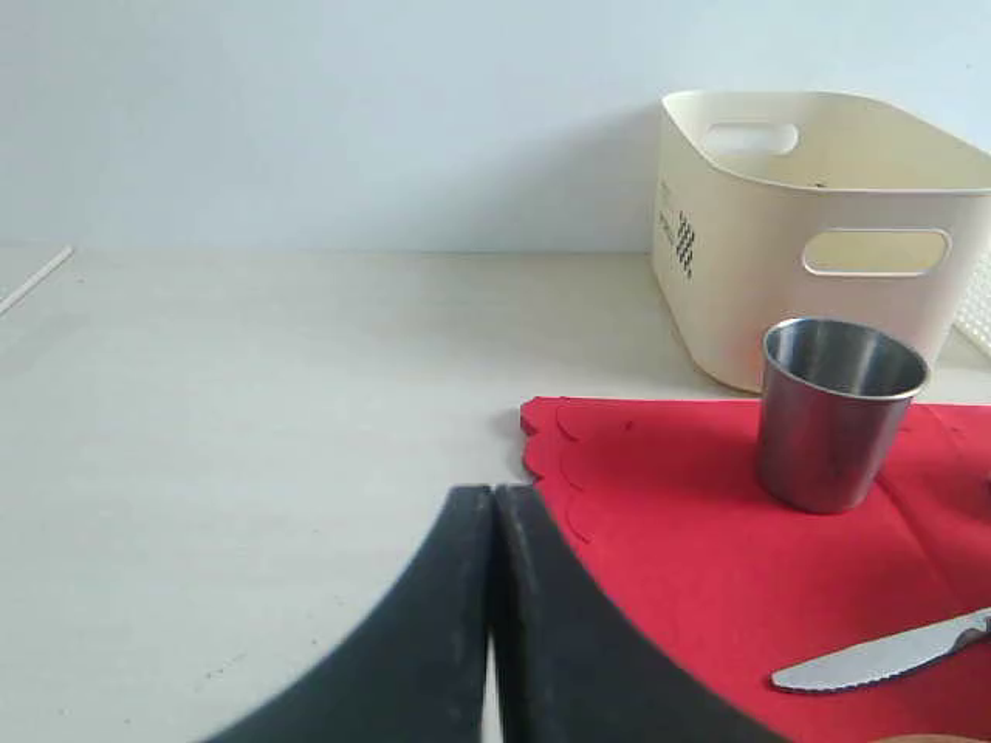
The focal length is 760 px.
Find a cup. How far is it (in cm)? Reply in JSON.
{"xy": [833, 412], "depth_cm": 35.9}
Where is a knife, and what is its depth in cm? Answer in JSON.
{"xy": [883, 655], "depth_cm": 31.4}
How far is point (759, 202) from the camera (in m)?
0.425
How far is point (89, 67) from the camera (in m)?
0.629
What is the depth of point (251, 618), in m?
0.345
